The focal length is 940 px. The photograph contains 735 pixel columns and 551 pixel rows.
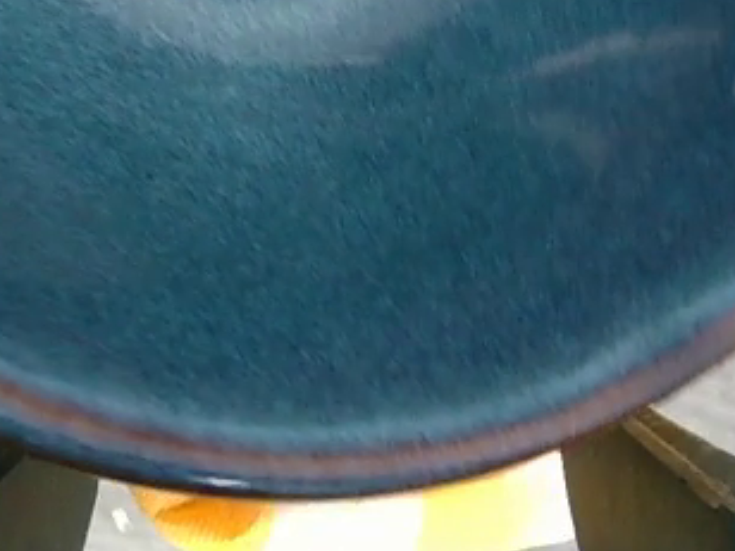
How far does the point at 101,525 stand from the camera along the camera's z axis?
0.163 metres

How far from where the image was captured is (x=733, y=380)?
9.01 inches

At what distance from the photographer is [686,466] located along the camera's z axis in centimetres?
10.0

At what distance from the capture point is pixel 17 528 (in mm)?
107

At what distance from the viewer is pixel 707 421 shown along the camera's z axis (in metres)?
0.231

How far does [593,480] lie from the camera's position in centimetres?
12.9
